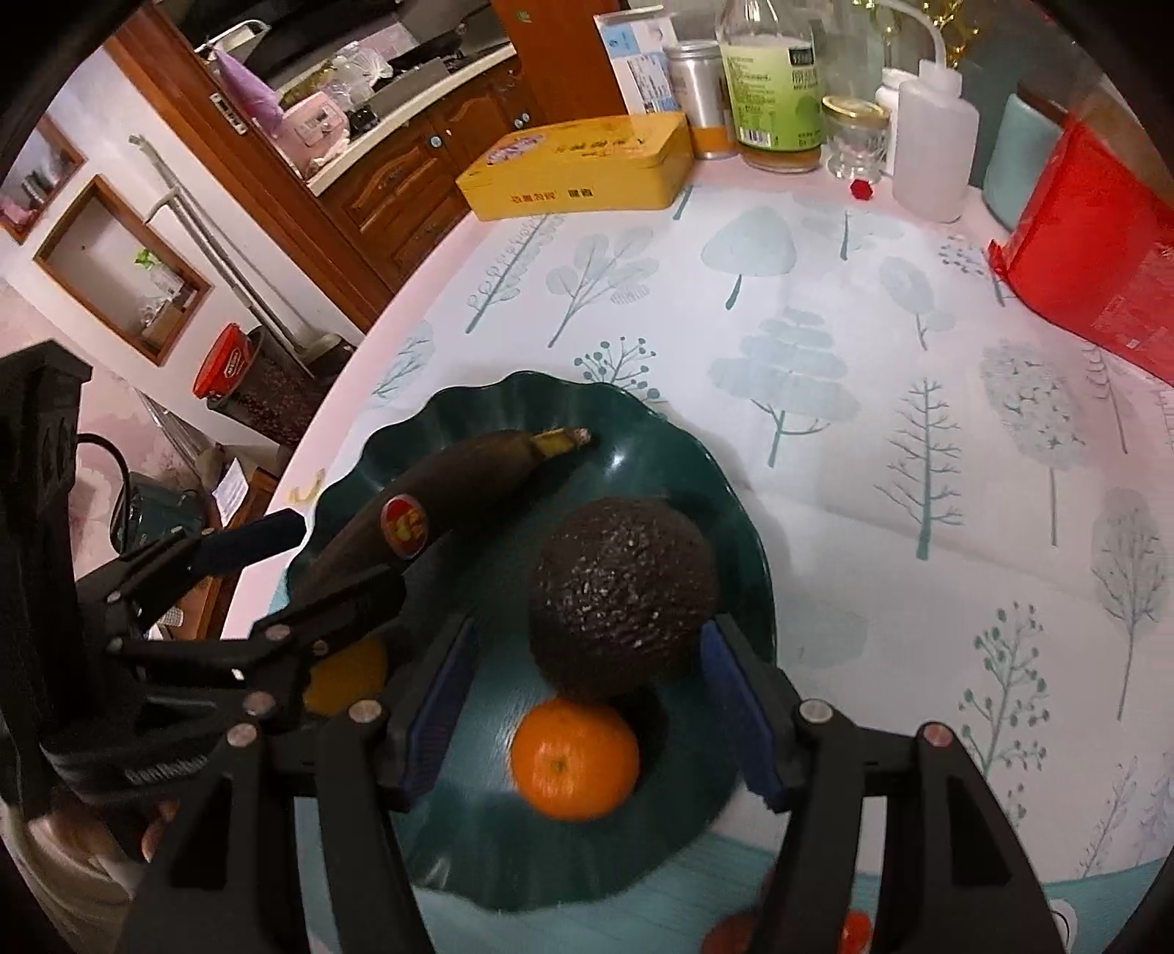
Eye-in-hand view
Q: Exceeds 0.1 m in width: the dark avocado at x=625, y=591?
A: No.
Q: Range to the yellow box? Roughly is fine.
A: 0.24 m.
